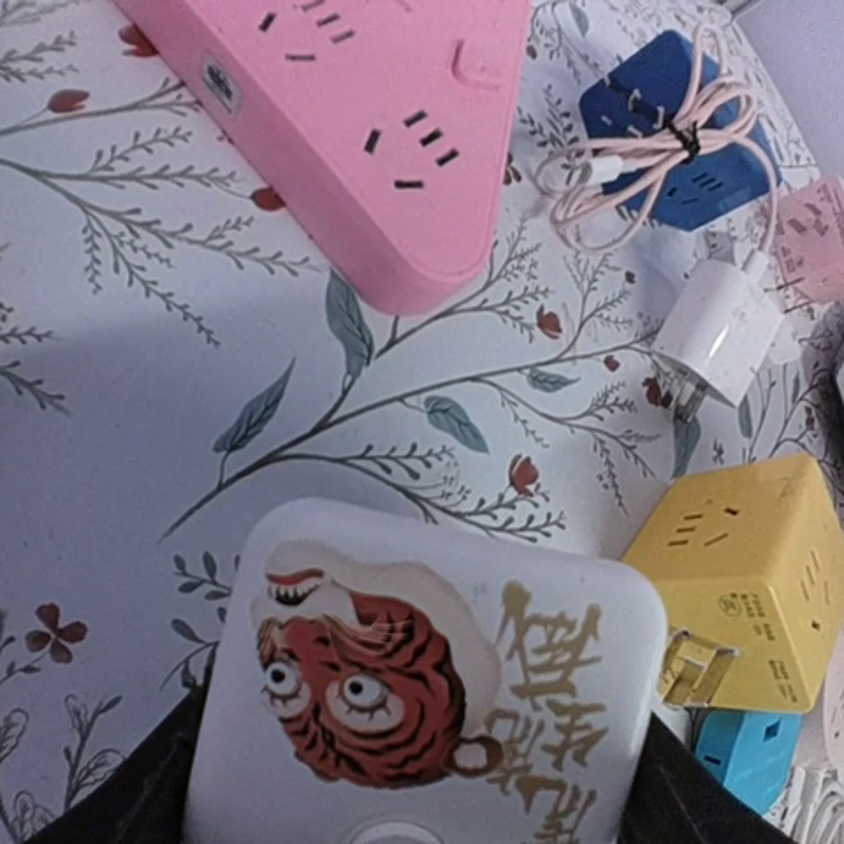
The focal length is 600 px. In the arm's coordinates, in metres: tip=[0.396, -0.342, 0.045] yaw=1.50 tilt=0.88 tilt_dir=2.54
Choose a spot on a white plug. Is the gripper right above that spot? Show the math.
White plug: pixel (718, 333)
Going straight down, the gripper lands at: (408, 716)
Offset right in the image ≈ 0.133 m
Offset up in the image ≈ 0.105 m
Image right, in the arm's axes = (cos(yaw), sin(yaw)) = (cos(1.50), sin(1.50)) = (0.071, 0.997)
Image up, in the arm's axes = (-sin(yaw), cos(yaw)) = (-0.997, 0.071)
Move = offset right · image right + offset up · image up = 0.133 · (0.071, 0.997) + 0.105 · (-0.997, 0.071) = (-0.095, 0.140) m
Goal = tip + move = (0.396, -0.342) + (-0.095, 0.140) = (0.301, -0.202) m
Distance to move = √((-0.095)² + 0.140²) = 0.169 m
Lined up (within 0.02 m)? 0.169 ≥ 0.02, so no
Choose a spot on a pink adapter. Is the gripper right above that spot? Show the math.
Pink adapter: pixel (370, 106)
Going straight down, the gripper lands at: (408, 716)
Offset right in the image ≈ -0.007 m
Offset up in the image ≈ 0.130 m
Image right, in the arm's axes = (cos(yaw), sin(yaw)) = (cos(1.50), sin(1.50)) = (0.071, 0.997)
Image up, in the arm's axes = (-sin(yaw), cos(yaw)) = (-0.997, 0.071)
Move = offset right · image right + offset up · image up = -0.007 · (0.071, 0.997) + 0.130 · (-0.997, 0.071) = (-0.130, 0.002) m
Goal = tip + move = (0.396, -0.342) + (-0.130, 0.002) = (0.266, -0.340) m
Distance to move = √((-0.130)² + 0.002²) = 0.130 m
Lined up (within 0.02 m)? 0.130 ≥ 0.02, so no
